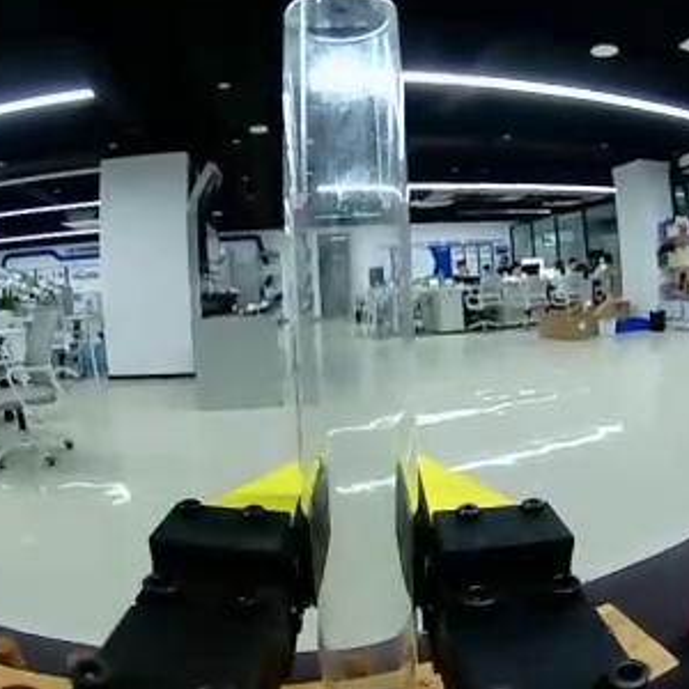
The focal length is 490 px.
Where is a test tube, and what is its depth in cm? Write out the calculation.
Location: (347, 210)
Endpoints: (292, 371), (409, 368)
Apparent span = √((409 − 292)² + (371 − 368)²) = 117 px
Actual span ≈ 2.2 cm
Distance = focal length × actual span ÷ apparent span = 490 × 2.2 ÷ 117 = 9.2 cm
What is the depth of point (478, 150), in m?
5.39
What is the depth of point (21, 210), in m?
5.07
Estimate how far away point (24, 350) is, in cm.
254.4
